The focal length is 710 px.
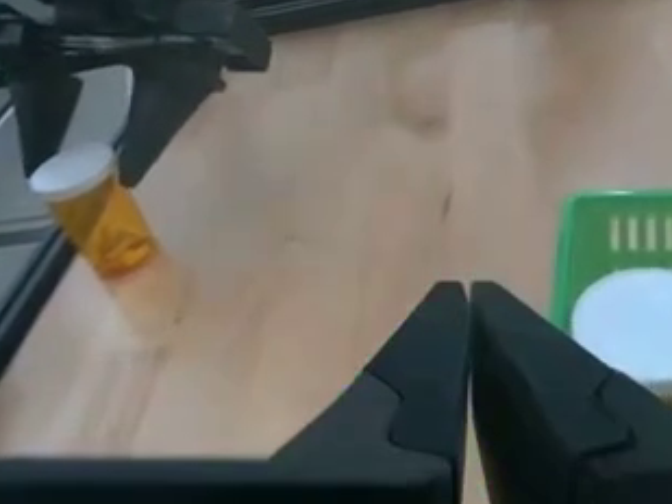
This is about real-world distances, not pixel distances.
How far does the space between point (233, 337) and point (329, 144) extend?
0.166 meters

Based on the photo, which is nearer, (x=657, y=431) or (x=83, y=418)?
(x=657, y=431)

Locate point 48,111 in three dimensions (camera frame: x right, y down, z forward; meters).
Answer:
(-0.161, -0.080, 0.410)

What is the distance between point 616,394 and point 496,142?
0.364 meters

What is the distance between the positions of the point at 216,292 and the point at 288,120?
17.0 cm

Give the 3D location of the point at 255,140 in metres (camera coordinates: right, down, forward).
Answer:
(-0.055, -0.079, 0.496)

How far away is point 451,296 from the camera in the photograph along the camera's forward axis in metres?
0.096

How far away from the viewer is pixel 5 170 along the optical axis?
255.5cm

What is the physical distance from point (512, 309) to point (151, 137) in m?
0.339

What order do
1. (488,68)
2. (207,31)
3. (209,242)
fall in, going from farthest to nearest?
(488,68)
(209,242)
(207,31)

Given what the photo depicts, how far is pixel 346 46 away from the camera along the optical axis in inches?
22.60

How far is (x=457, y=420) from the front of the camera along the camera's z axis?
0.065 m

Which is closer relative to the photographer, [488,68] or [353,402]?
[353,402]

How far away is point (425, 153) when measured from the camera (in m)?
0.426

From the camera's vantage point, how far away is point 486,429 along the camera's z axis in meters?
0.092

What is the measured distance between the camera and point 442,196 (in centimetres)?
38.9

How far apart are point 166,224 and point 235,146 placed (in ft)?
0.273

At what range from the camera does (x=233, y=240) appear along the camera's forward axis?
413mm

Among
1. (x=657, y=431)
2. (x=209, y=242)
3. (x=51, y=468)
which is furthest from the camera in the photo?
(x=209, y=242)

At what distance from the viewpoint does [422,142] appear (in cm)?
43.7

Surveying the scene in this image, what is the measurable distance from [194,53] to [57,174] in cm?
9.8

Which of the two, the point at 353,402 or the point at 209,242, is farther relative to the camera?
the point at 209,242

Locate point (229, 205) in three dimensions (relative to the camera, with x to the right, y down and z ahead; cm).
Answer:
(-6.4, -2.9, 44.2)
